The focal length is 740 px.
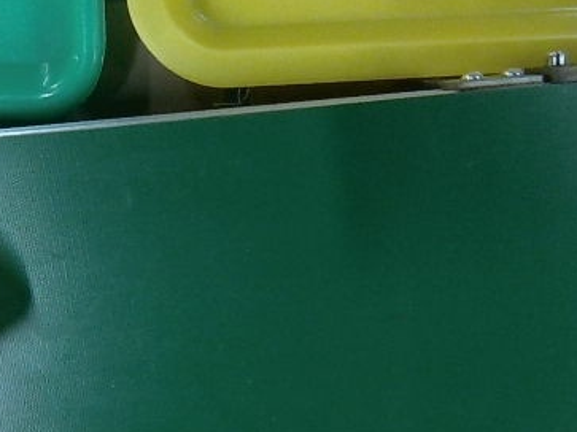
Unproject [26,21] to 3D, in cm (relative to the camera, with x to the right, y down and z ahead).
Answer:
(-10.7, -7.9, 30.3)

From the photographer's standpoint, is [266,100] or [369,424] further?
[266,100]

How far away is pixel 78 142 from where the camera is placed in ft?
0.809

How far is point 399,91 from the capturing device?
0.996 feet

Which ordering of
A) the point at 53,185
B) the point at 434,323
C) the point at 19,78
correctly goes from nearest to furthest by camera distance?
the point at 53,185 < the point at 434,323 < the point at 19,78

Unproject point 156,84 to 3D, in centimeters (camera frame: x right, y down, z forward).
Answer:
(-5.6, -5.5, 31.6)

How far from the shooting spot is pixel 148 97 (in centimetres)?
31.7

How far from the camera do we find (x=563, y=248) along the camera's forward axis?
0.899 ft

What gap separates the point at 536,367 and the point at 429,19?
148 mm

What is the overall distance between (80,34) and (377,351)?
16.5 centimetres

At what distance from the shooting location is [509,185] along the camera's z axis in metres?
0.267

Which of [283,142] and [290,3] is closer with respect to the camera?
[283,142]

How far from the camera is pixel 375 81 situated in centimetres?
30.2

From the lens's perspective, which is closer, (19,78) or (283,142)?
(283,142)

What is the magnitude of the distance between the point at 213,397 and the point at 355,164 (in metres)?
0.100

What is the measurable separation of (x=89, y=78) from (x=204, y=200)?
2.99 inches

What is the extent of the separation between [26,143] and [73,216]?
0.029m

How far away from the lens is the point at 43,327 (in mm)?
259

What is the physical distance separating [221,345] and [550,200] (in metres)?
0.129

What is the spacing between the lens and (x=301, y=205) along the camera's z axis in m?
0.260

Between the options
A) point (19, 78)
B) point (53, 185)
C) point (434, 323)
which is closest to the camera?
point (53, 185)

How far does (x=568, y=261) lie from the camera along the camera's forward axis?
27.5 cm

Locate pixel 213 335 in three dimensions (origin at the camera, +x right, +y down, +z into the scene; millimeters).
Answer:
(-27, 44, 266)
